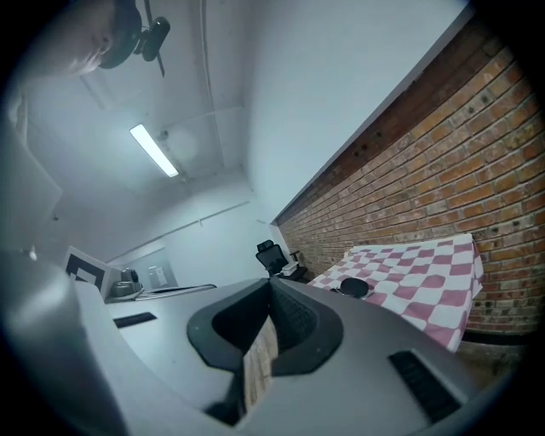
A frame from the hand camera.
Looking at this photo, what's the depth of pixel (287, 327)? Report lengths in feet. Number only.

0.2

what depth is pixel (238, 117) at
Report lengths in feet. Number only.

5.9

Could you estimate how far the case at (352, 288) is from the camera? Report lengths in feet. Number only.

1.5

